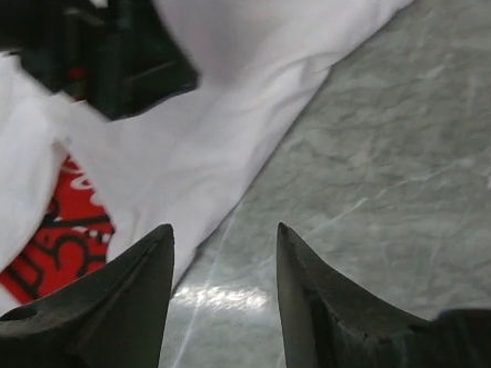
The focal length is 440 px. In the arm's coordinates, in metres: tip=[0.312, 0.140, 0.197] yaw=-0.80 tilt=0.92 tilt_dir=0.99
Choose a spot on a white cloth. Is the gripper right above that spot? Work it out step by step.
White cloth: pixel (266, 0)
Spot straight below the gripper: (304, 210)
Gap right in the picture: about -0.028 m
Gap up in the picture: about 0.161 m
Picture right, in the arm's axes = (cos(yaw), sin(yaw)) = (cos(-0.80), sin(-0.80)) = (0.697, -0.717)
Picture up, in the arm's axes = (-sin(yaw), cos(yaw)) = (0.717, 0.697)
Move = gap right * picture right + gap up * picture up = -0.028 * (0.697, -0.717) + 0.161 * (0.717, 0.697) = (0.096, 0.132) m
New position = tip + move = (0.312, 0.140) + (0.096, 0.132) = (0.408, 0.272) m
Length of the move = sqrt(0.096^2 + 0.132^2) = 0.163 m
Lined up (within 0.02 m)? 0.163 >= 0.02, so no
